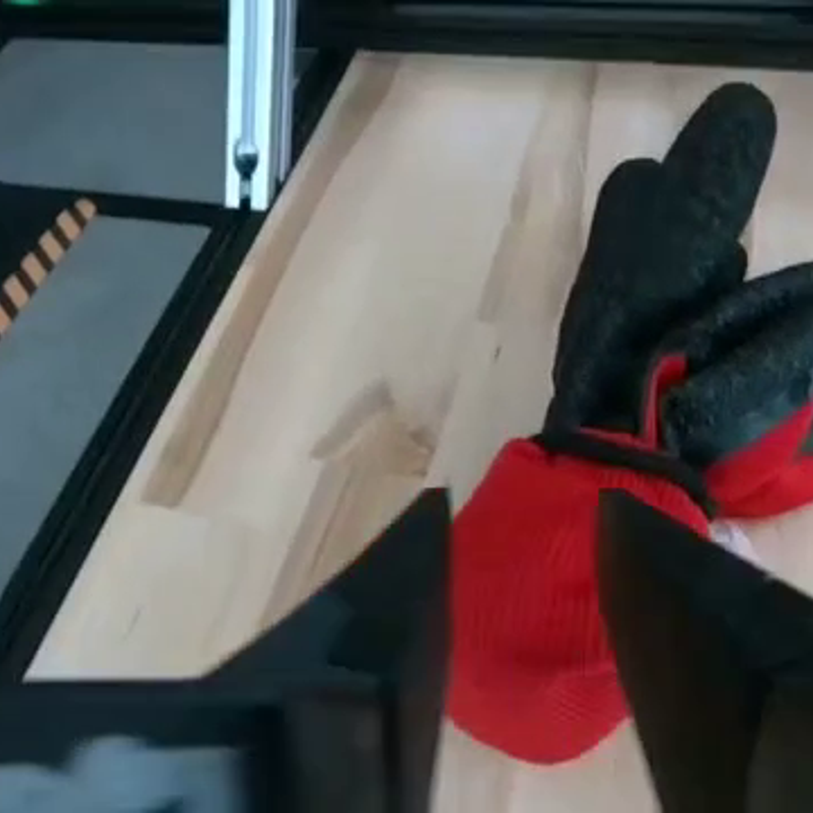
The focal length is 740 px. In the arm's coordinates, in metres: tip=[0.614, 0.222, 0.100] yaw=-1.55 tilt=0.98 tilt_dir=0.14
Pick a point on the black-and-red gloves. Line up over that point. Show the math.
Black-and-red gloves: pixel (698, 362)
Where the gripper would land: (562, 622)
Gap right in the image ≈ 0.037 m
Gap up in the image ≈ 0.065 m
Image right, in the arm's axes = (cos(yaw), sin(yaw)) = (cos(-1.55), sin(-1.55)) = (0.021, -1.000)
Image up, in the arm's axes = (-sin(yaw), cos(yaw)) = (1.000, 0.021)
Move = gap right · image right + gap up · image up = 0.037 · (0.021, -1.000) + 0.065 · (1.000, 0.021) = (0.066, -0.036) m
Target = tip + move = (0.614, 0.222) + (0.066, -0.036) = (0.680, 0.186) m
Distance to move = √(0.066² + (-0.036)²) = 0.075 m
Lined up before moving (within 0.02 m)? 0.075 ≥ 0.02, so no
